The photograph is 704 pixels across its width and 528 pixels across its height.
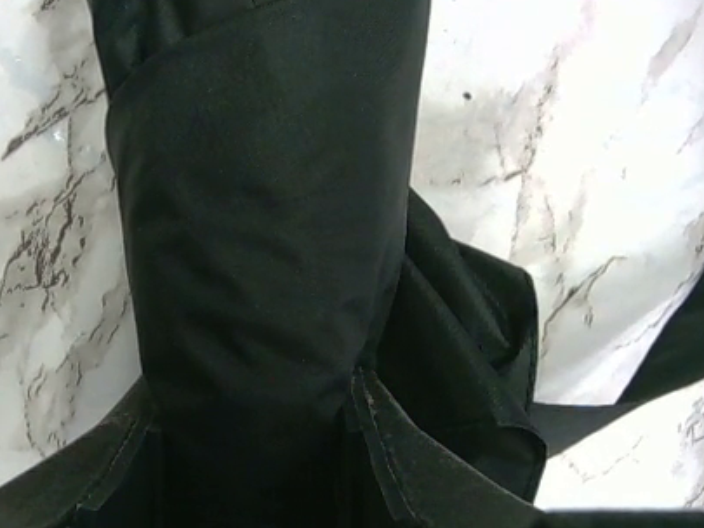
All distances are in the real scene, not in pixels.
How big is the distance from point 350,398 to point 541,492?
108 mm

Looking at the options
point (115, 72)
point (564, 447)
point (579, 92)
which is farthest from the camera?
point (564, 447)

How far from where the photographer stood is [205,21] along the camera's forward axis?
10.4cm

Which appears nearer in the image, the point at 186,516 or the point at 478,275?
the point at 186,516

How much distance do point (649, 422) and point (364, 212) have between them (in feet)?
0.457

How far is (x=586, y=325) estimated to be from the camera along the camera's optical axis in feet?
0.632

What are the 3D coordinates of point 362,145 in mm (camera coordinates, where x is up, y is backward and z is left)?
(19, -114, -1)

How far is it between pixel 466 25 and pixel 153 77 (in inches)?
3.26

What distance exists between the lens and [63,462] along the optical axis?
0.088 m

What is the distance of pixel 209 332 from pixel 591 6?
0.122 meters

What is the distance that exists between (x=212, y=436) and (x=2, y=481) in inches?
3.09

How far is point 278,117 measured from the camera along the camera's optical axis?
0.106 metres

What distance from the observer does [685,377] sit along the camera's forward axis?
208 millimetres

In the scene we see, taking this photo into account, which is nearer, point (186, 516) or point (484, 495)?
point (484, 495)

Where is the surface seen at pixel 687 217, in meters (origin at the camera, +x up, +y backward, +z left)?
(0.012, -0.192, -0.090)

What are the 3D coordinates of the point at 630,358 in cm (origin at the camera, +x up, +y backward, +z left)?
(-2.7, -20.0, -7.9)

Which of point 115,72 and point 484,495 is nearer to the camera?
point 484,495

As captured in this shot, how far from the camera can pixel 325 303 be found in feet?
0.371

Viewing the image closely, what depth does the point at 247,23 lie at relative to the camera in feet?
0.340

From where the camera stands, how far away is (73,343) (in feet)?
0.496

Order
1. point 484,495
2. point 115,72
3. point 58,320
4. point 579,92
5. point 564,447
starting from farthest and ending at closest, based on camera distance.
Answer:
point 564,447
point 579,92
point 58,320
point 115,72
point 484,495

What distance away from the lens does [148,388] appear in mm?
122

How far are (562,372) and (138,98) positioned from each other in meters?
0.140
